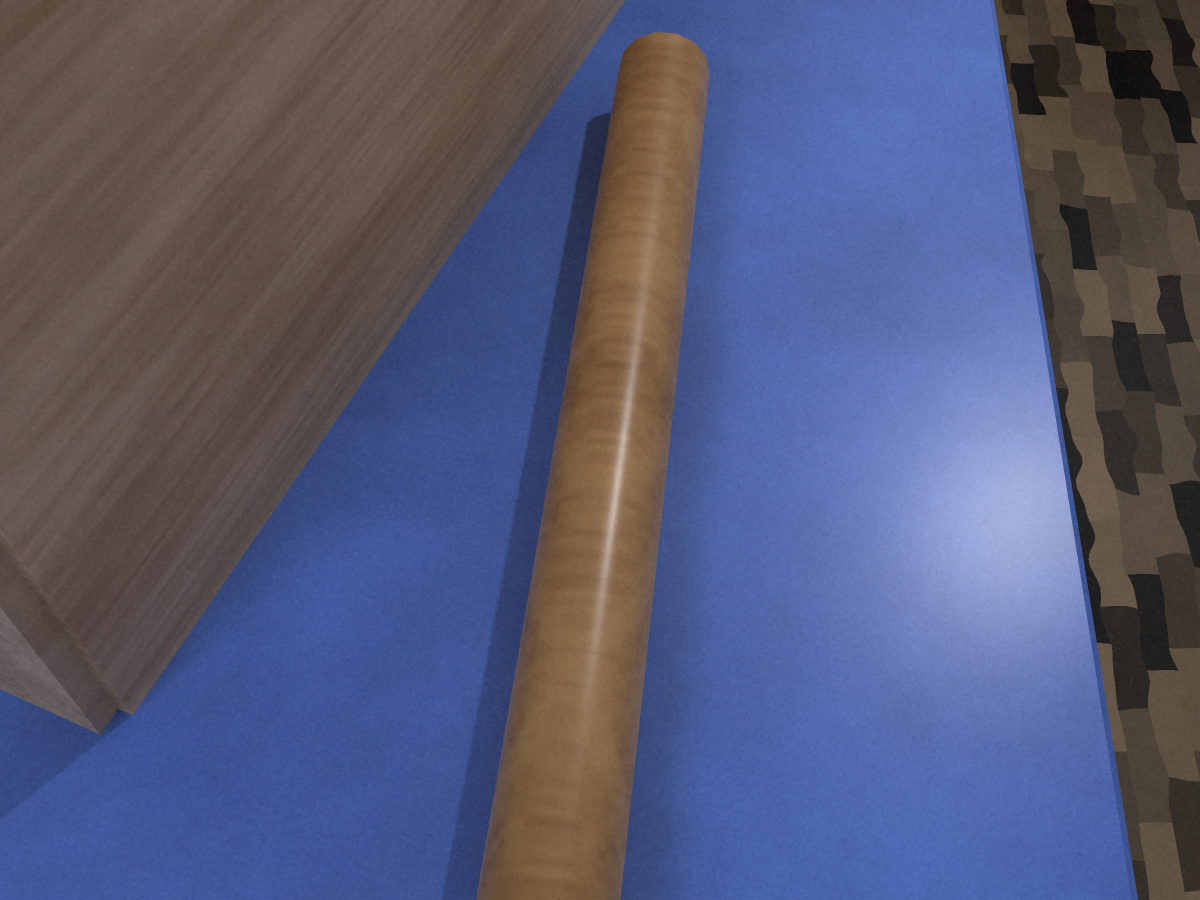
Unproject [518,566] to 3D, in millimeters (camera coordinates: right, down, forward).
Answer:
(-18, 25, 278)

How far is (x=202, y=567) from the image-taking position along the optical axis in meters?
0.265

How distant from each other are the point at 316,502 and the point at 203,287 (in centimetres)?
7.0

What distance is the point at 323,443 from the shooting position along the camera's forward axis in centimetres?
29.7

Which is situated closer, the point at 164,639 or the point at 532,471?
the point at 164,639

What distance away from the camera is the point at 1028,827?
0.246 meters

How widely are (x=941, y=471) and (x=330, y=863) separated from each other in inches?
6.15

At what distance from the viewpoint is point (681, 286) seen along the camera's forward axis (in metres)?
0.301

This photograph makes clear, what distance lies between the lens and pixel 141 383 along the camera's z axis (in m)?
0.223

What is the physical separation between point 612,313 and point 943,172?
12.0cm

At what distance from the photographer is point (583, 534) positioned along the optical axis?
25.3cm

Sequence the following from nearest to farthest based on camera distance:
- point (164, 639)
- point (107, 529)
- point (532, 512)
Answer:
point (107, 529) < point (164, 639) < point (532, 512)

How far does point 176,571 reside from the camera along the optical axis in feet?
0.838

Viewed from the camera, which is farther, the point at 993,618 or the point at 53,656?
the point at 993,618

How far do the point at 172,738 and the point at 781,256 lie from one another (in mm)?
186

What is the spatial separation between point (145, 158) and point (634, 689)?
4.95 inches

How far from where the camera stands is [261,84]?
22.7cm

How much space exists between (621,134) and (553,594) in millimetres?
133

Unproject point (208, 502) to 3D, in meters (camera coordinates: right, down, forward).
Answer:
(-0.078, 0.011, 0.258)

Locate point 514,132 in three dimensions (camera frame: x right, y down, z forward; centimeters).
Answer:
(-2.3, -8.5, 34.5)

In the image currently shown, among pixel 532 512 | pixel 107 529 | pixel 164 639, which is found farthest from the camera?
pixel 532 512

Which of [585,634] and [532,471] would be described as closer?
[585,634]

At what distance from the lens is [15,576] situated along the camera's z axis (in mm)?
214
